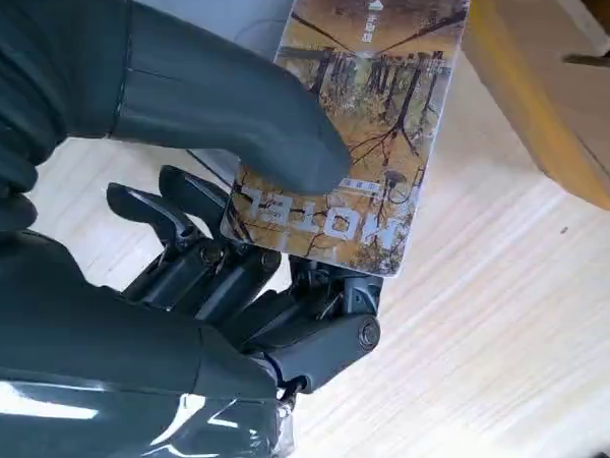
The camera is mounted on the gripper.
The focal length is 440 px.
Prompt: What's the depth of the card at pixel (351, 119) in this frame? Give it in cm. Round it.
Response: 12cm

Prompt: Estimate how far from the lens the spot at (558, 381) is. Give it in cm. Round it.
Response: 28cm

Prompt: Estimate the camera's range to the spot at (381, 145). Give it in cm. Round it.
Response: 12cm

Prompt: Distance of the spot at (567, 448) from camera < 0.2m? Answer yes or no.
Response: No

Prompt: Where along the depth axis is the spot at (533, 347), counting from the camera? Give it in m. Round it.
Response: 0.26m

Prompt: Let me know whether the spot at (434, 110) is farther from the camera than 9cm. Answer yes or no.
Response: Yes

